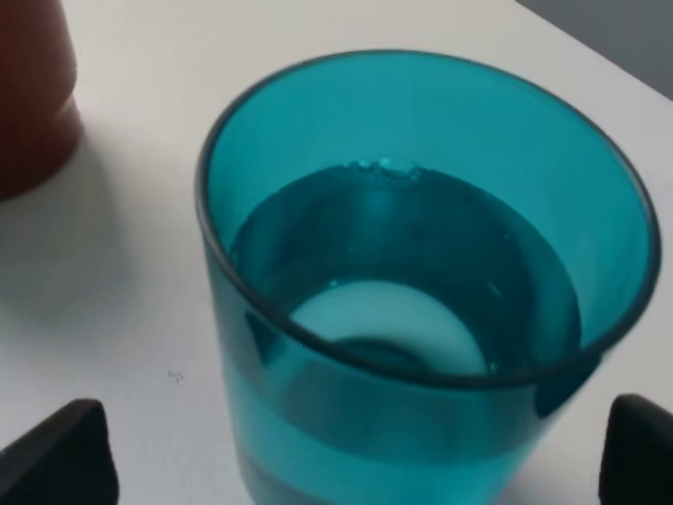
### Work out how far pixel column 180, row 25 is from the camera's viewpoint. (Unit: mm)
279 millimetres.

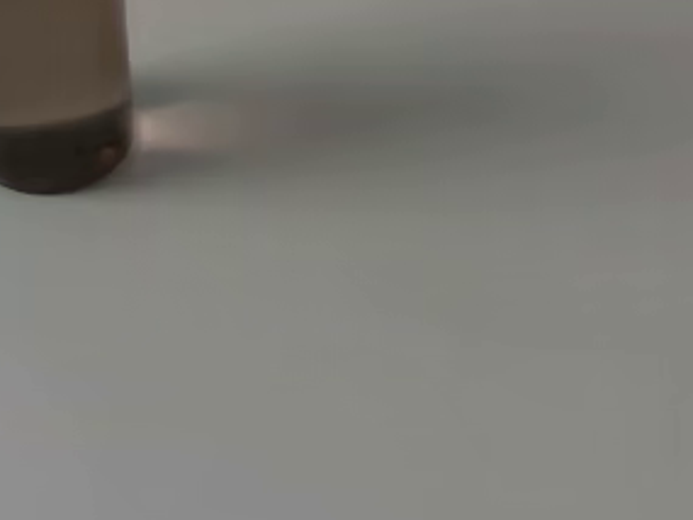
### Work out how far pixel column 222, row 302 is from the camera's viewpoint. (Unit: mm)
431 millimetres.

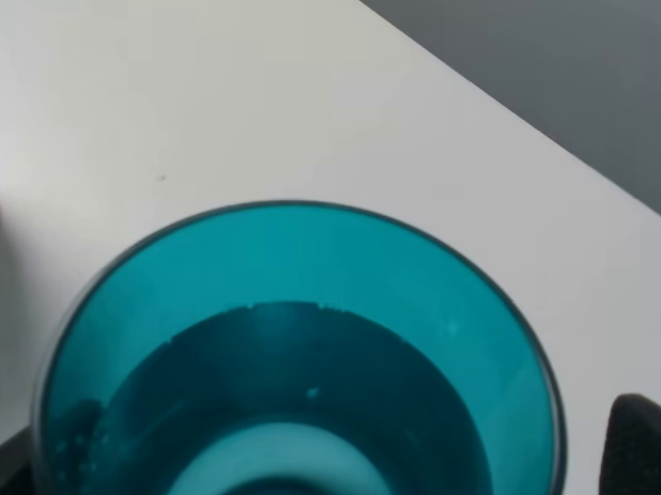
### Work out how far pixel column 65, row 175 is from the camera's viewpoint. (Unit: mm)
244 millimetres.

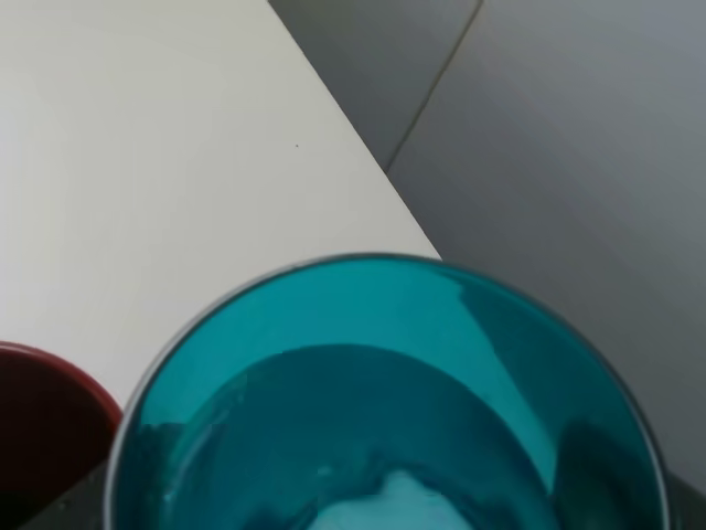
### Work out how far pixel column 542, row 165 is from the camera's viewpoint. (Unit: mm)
463 millimetres.

